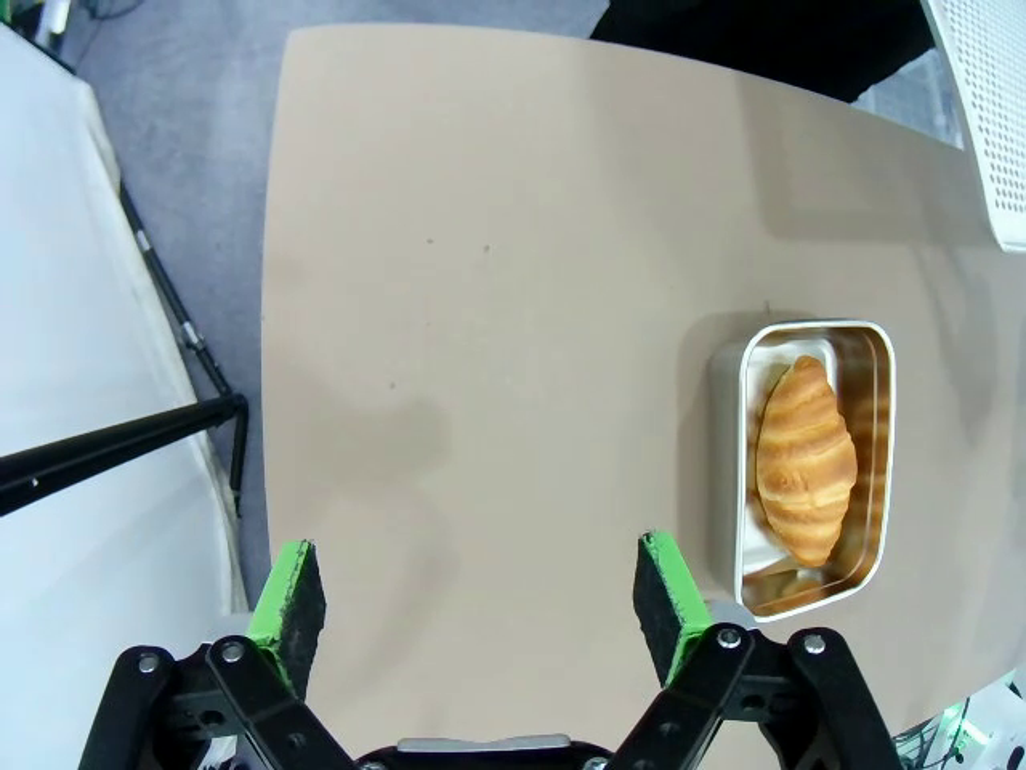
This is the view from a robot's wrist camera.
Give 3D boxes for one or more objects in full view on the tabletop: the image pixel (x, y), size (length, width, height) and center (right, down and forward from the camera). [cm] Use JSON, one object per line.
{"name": "silver metal tray", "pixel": [858, 356], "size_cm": [19.5, 12.6, 5.0], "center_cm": [19.1, 5.7, 35.0]}

